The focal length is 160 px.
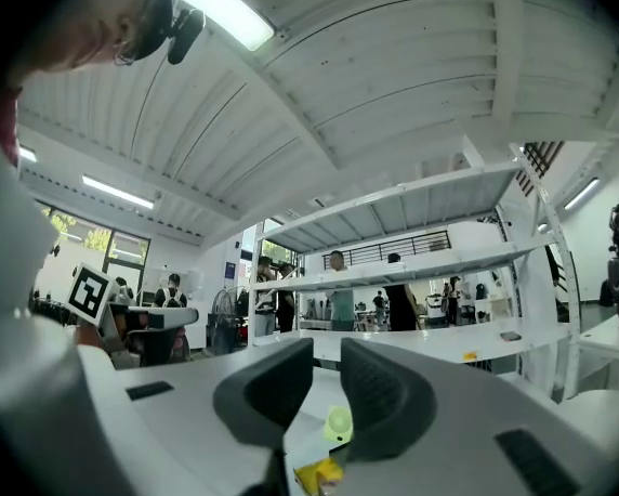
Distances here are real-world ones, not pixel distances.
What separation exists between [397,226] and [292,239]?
930 mm

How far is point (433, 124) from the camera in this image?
119.4 cm

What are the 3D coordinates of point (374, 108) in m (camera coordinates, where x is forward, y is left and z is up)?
(1.208, -0.579, 1.323)

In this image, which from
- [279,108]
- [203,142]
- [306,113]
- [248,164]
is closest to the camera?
[279,108]

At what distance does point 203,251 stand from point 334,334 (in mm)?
4068

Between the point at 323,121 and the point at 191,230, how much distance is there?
150.02 inches

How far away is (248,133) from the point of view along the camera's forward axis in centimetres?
150.4

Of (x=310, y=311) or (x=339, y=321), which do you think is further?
(x=310, y=311)

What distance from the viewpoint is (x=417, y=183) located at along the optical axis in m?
0.74

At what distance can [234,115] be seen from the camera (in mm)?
1289

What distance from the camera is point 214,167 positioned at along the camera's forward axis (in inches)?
74.96

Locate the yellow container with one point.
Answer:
(318,477)

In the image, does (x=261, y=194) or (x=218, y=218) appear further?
(x=218, y=218)

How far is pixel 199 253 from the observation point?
3.85 meters

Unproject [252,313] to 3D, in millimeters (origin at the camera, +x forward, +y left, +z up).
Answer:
(1211, 456, -512)

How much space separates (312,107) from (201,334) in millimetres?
4290

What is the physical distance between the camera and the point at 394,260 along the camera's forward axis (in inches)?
85.96

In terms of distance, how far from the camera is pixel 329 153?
1669 mm
